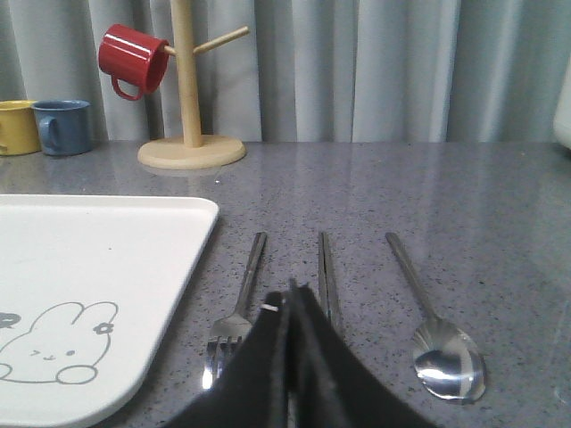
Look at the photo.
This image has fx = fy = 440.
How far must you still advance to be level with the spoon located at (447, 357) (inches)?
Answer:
3.8 inches
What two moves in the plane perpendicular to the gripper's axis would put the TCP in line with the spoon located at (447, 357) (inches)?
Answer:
3.3 inches to the right; 3.6 inches down
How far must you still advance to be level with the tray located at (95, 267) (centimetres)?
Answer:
19.5 centimetres
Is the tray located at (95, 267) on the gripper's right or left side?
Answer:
Left
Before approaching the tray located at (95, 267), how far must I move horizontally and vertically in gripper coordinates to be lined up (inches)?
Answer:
5.7 inches to the left; 3.6 inches down
